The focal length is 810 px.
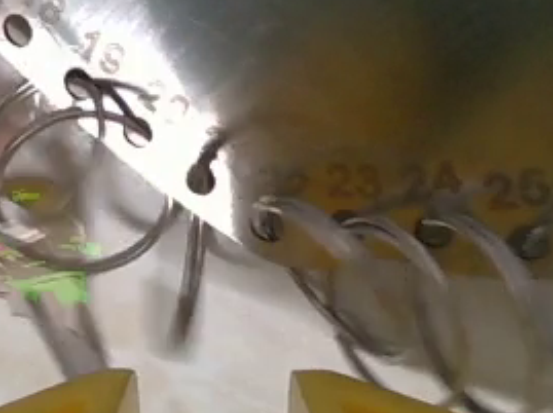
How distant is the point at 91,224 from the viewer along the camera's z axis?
0.111m

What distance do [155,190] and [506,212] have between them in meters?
0.043

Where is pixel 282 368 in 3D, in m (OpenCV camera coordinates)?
(0.001, 0.021, 0.112)

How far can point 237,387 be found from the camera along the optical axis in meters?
0.116

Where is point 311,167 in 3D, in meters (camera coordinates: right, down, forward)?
(0.004, -0.005, 0.096)

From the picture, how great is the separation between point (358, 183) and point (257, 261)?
0.060 ft

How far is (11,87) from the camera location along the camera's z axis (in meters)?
0.104

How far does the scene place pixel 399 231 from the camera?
0.313ft

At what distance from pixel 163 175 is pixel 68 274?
2.5cm

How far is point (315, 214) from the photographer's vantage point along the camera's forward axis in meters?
0.098

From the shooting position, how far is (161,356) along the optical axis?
0.386 ft

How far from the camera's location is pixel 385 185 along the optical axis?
9.4cm

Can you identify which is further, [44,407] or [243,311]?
[243,311]

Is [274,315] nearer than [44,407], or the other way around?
[44,407]

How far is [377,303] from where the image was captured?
102 mm

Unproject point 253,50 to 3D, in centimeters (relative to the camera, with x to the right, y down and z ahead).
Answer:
(-0.3, -1.8, 9.1)

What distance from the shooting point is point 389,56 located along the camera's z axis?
0.283ft

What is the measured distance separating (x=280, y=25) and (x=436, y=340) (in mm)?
42

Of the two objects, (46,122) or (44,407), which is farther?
(46,122)
